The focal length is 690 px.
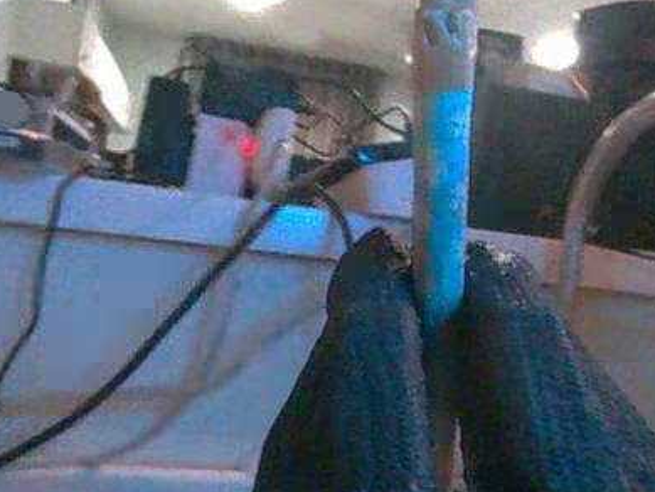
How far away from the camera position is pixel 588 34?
0.71 m

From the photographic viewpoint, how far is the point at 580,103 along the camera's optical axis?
2.146 ft

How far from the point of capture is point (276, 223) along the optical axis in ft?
1.56

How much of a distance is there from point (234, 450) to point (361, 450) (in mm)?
469

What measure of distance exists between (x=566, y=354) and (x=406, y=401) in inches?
0.76

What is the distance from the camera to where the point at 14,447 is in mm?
448

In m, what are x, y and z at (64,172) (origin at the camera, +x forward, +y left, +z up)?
(0.449, 0.169, 0.047)

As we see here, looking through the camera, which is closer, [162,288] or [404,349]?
[404,349]

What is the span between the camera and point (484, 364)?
0.07m

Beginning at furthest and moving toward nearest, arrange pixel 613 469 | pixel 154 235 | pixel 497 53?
1. pixel 497 53
2. pixel 154 235
3. pixel 613 469

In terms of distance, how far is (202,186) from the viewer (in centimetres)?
53.0

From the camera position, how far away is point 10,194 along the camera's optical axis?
1.460ft

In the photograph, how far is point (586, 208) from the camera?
18.81 inches

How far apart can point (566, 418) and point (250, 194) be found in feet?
1.56

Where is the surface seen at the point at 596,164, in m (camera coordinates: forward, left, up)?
(0.459, -0.187, 0.056)

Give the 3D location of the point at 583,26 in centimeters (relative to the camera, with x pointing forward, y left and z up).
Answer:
(72.5, -28.2, 24.2)

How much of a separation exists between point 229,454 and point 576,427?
18.59 inches

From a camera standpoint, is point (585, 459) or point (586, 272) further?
point (586, 272)

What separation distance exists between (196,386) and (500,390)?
44.3 centimetres

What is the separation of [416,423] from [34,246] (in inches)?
17.15

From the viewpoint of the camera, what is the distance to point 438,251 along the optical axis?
0.09 meters

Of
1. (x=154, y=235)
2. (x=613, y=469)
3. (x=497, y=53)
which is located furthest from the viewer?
(x=497, y=53)

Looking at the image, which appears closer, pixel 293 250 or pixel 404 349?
pixel 404 349
